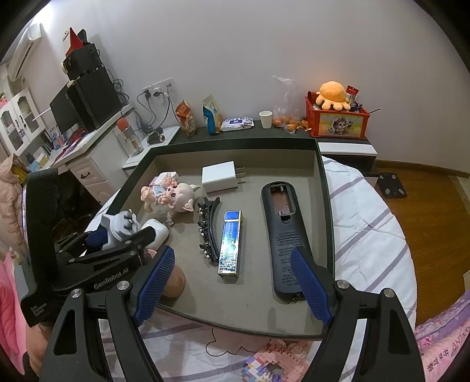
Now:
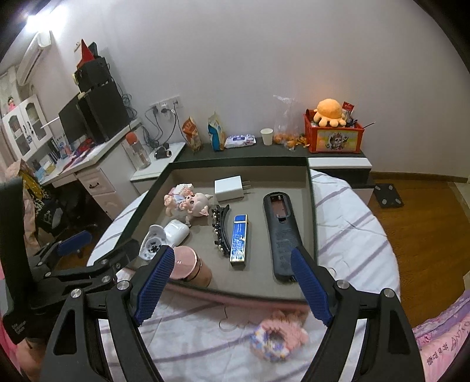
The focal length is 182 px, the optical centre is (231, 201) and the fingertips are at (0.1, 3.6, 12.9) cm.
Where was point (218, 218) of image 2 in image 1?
[206, 215]
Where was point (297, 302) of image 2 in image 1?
[304, 336]
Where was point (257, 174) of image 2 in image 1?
[254, 160]
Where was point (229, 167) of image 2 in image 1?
[221, 151]
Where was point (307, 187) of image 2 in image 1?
[316, 176]
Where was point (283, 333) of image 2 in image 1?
[283, 366]
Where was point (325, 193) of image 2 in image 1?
[337, 184]
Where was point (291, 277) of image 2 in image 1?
[296, 294]
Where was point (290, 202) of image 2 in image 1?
[295, 194]
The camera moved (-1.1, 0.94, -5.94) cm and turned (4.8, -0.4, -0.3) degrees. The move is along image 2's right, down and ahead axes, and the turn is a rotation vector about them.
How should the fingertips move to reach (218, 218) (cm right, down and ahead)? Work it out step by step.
Match in image 1: (206, 215)
Lens distortion: small
Without the rotation = (206, 215) rotated by (-4.8, 0.4, 0.3) degrees = (207, 230)
Disparity in y = 230 - 218 = 12 px
Pixels from centre = 230 - 201 = 29 px
Depth = (focal length * move down - pixels from centre * move ahead) / disparity = (182 * 0.94 - 29 * (-5.94)) / 12 = (171.08 - (-172.26)) / 12 = 343.34 / 12 = 28.6 cm
Right of the camera = (x - centre x) * depth / focal length = (218 - 231) * 28.6 / 182 = -2.0 cm
Down from the camera = (y - centre y) * depth / focal length = (218 - 201) * 28.6 / 182 = 2.7 cm
From the fingertips = (right, down, depth) - fingertips = (-2.0, 2.7, 28.6) - (0.1, 3.6, 12.9) = (-2.1, -0.9, 15.7) cm
Would the fingertips close on that exact spot? no
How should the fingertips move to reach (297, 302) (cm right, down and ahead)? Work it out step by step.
Match in image 1: (304, 336)
Lens distortion: too large to triangulate
Estimated depth ~ 14.5 cm
Right of the camera ~ 6.3 cm
Down from the camera ~ 9.7 cm
From the fingertips = (right, down, depth) - fingertips = (6.3, 9.7, 14.5) - (0.1, 3.6, 12.9) = (6.2, 6.1, 1.6) cm
Would the fingertips close on that exact spot? no
